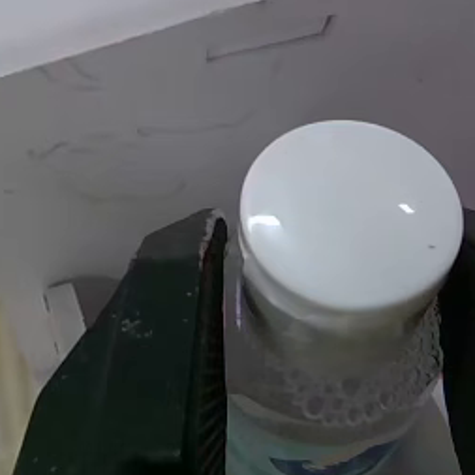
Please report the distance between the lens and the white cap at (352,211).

7.7 cm

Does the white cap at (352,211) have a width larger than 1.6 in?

no

